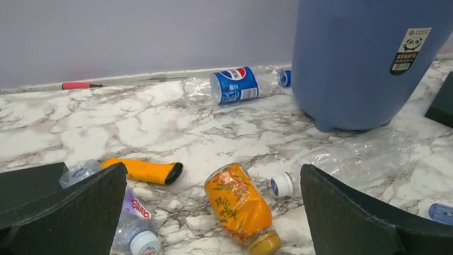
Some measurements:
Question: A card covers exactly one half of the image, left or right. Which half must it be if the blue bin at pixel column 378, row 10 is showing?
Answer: left

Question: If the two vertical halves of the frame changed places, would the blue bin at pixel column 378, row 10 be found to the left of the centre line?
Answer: yes

